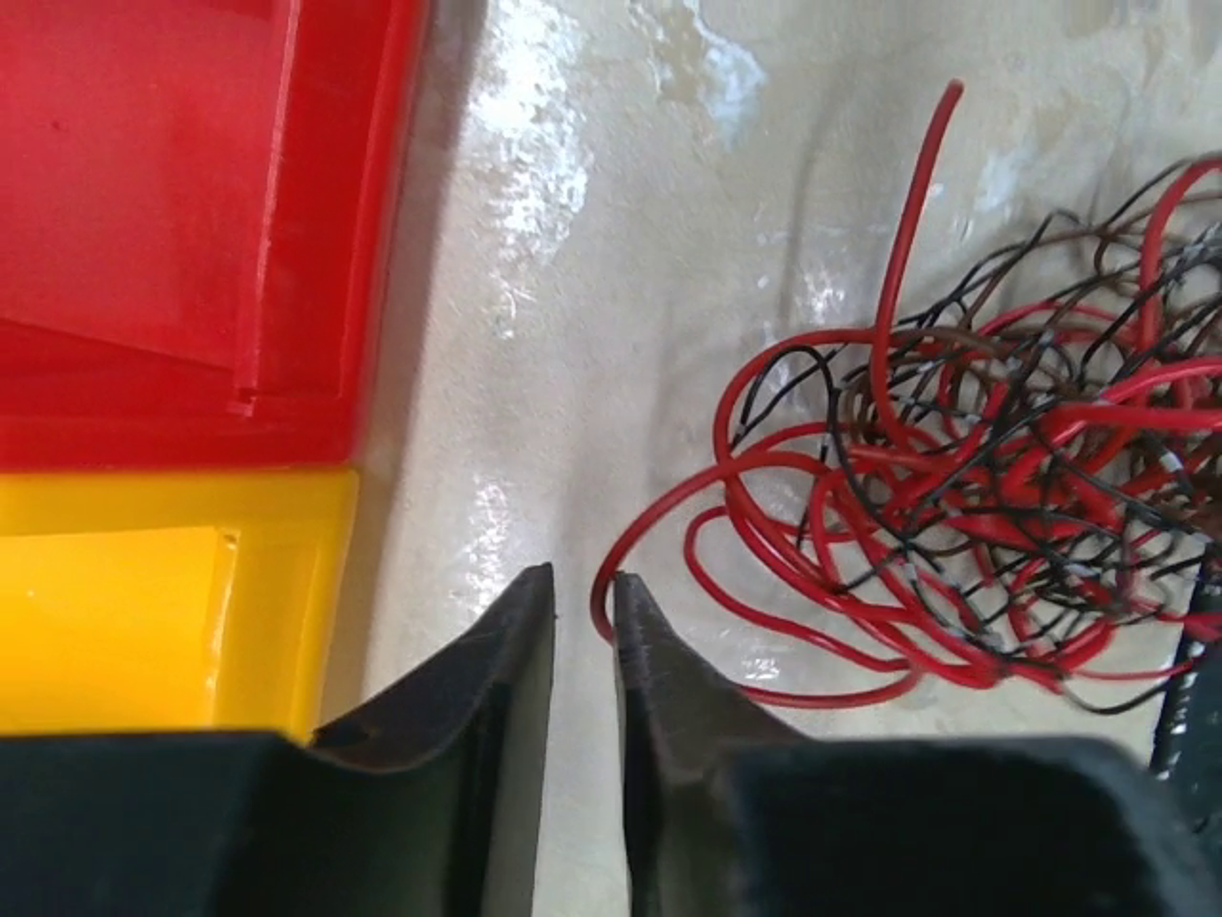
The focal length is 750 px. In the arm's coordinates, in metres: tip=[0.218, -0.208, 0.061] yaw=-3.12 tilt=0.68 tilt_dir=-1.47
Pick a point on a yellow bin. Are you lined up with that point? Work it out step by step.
Yellow bin: pixel (167, 600)
Where the gripper would land if it went straight down: (600, 526)
Error right in the picture ~ -0.117 m
Error up in the picture ~ -0.021 m
Picture right, in the arm's axes = (cos(yaw), sin(yaw)) = (cos(-3.12), sin(-3.12)) = (-1.000, -0.022)
Picture up, in the arm's axes = (-sin(yaw), cos(yaw)) = (0.022, -1.000)
Move = error right * picture right + error up * picture up = -0.117 * (-1.000, -0.022) + (-0.021) * (0.022, -1.000) = (0.117, 0.024) m
New position = tip + move = (0.218, -0.208) + (0.117, 0.024) = (0.335, -0.184) m
Distance to move = sqrt(0.117**2 + 0.024**2) = 0.119 m
Lined up (within 0.02 m)? 0.119 >= 0.02, so no
